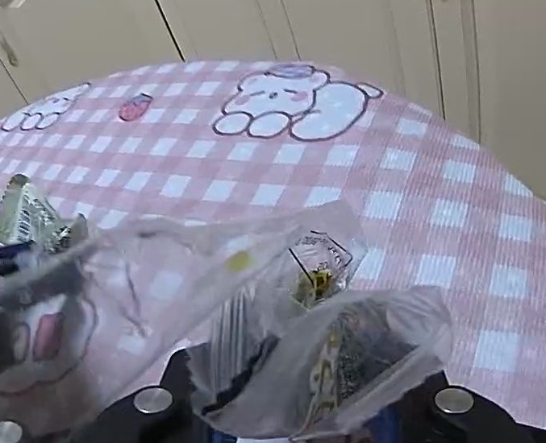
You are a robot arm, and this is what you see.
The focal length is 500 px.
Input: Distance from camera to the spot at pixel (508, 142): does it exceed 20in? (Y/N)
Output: Y.
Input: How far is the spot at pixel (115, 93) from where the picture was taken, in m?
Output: 0.304
